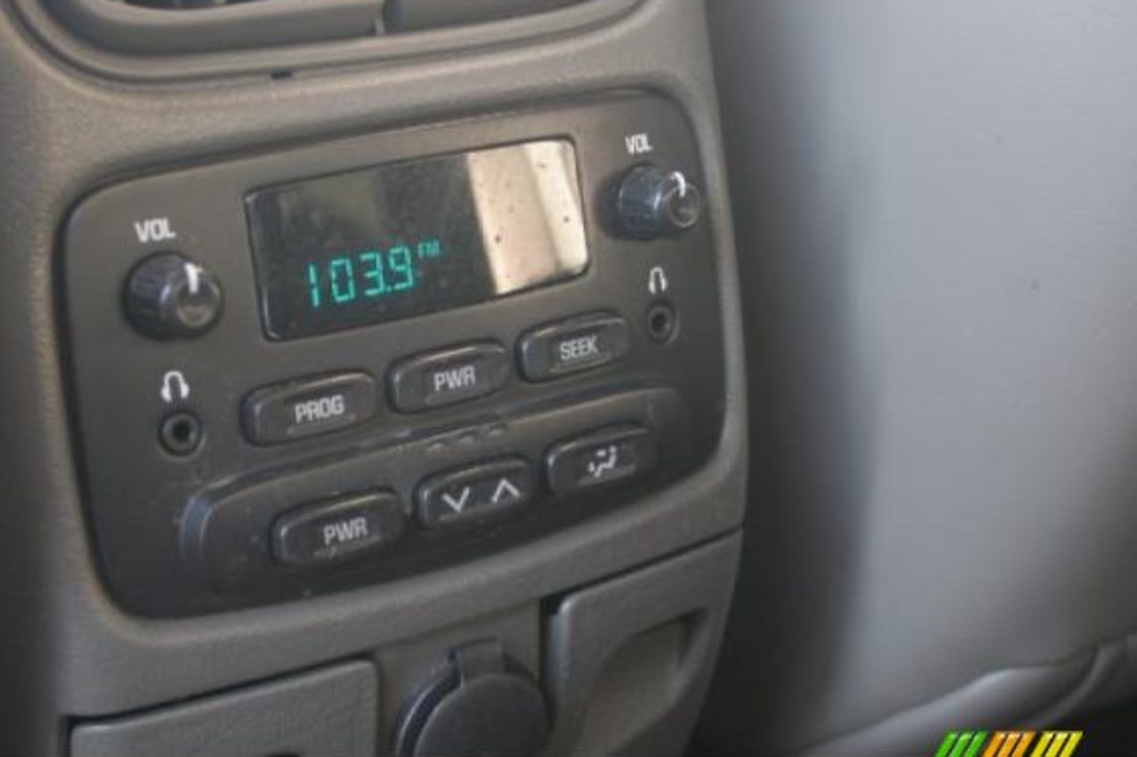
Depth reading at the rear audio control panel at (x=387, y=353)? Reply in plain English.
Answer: It's 0.677 metres away.
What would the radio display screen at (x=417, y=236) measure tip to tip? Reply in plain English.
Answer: Around 0.086 metres long.
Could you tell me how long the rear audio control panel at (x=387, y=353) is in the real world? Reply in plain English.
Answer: I'd say 0.169 metres.
